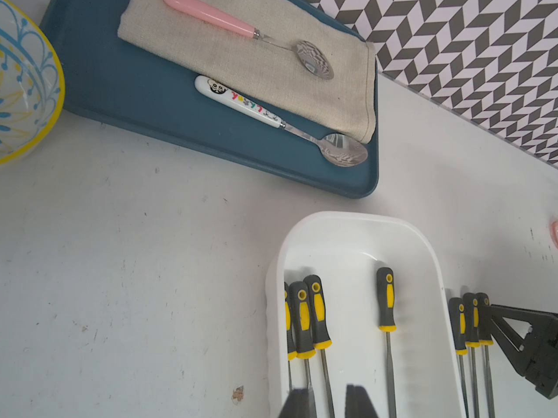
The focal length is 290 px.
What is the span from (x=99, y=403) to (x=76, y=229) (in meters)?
0.119

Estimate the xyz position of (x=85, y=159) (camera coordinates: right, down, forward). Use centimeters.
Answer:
(-15.5, -3.7, 25.5)

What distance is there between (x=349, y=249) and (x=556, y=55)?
16.39 inches

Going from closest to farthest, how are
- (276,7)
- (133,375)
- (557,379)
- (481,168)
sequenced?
(133,375) < (557,379) < (276,7) < (481,168)

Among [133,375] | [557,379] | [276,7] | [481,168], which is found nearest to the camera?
[133,375]

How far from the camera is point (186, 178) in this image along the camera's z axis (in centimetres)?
28.2

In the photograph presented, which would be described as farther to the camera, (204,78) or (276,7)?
(276,7)

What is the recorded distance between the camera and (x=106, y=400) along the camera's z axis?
0.212 m

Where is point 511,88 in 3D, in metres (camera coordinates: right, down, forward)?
(0.381, -0.185, 0.454)

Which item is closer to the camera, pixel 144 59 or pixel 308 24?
pixel 144 59

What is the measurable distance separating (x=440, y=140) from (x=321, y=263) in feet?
1.058

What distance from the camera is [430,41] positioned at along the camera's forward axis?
1.323ft

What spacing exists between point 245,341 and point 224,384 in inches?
1.34

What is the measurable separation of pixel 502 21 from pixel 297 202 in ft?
1.169

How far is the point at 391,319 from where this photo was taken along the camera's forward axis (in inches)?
11.84

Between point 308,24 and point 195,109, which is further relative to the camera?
point 308,24

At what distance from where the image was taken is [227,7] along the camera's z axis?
1.102 ft

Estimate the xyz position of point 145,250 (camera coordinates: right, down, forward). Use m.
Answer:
(-0.108, 0.033, 0.250)

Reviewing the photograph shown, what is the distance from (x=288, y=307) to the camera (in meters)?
0.264

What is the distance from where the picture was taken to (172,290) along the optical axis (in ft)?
0.813

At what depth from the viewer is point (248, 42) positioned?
1.110ft

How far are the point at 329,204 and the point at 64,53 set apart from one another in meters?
0.275

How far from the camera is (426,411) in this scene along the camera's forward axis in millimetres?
276
